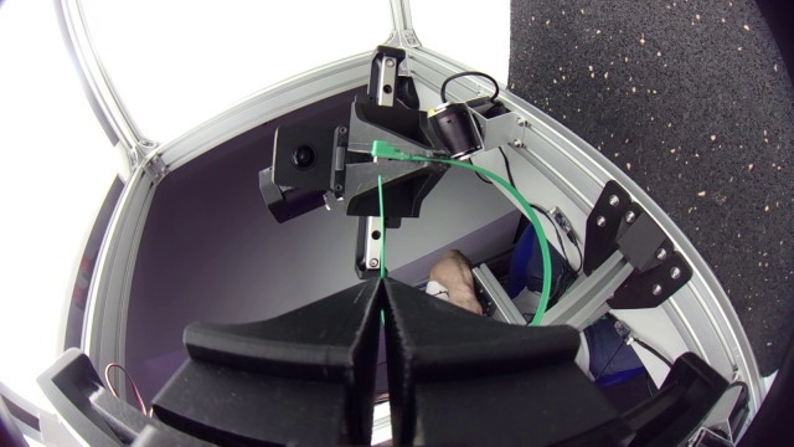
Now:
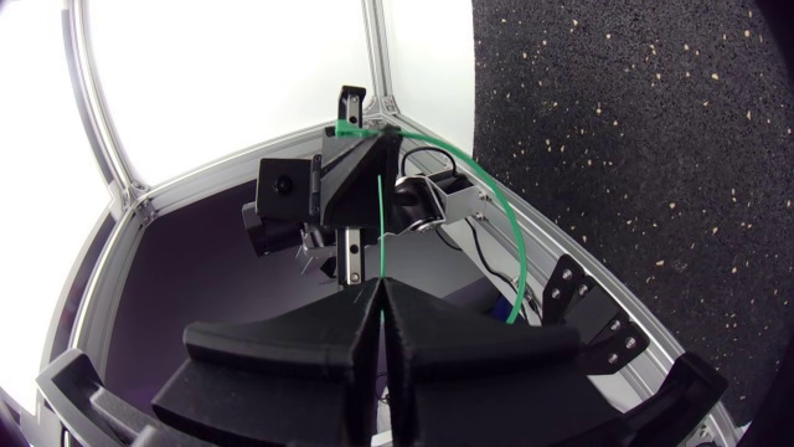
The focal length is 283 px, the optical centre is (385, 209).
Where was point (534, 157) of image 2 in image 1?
[576, 83]
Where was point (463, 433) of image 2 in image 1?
on the gripper
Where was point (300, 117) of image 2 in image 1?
[317, 53]
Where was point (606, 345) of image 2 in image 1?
[653, 274]
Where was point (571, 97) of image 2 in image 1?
[614, 26]
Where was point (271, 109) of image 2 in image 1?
[285, 47]
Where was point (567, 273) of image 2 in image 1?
[614, 199]
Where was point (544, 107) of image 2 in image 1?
[586, 34]
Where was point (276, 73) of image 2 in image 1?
[289, 11]
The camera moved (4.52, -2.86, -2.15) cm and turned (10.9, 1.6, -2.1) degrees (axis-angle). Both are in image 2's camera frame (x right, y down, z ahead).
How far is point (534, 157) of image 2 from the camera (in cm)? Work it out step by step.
Match in image 1: (576, 83)
Lens distortion: too large to triangulate
Estimated depth ≈ 31.7 cm
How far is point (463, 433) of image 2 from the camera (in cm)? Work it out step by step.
Match in image 1: it moves with the camera, so can't triangulate
Estimated depth ≈ 2.9 cm
